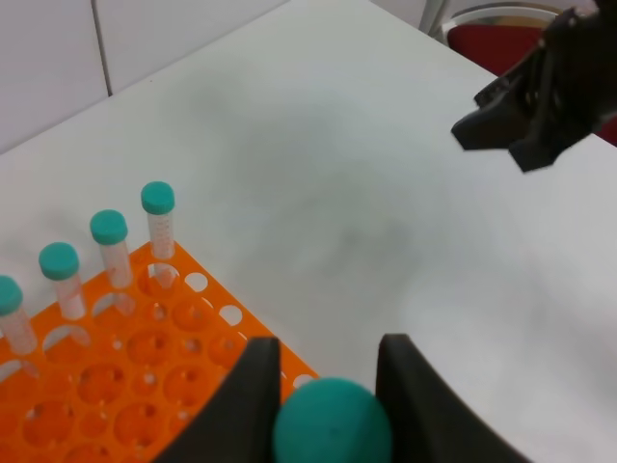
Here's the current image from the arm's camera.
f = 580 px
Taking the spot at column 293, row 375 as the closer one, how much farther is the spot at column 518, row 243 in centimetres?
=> 14.0
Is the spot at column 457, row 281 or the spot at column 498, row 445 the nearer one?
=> spot at column 498, row 445
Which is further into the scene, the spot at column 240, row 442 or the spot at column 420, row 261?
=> spot at column 420, row 261
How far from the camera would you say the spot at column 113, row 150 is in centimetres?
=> 51.0
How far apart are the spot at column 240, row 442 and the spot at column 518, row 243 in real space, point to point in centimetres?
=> 48.5
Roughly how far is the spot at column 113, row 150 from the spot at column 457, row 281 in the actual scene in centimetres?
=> 31.5
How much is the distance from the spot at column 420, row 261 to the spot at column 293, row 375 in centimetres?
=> 16.6
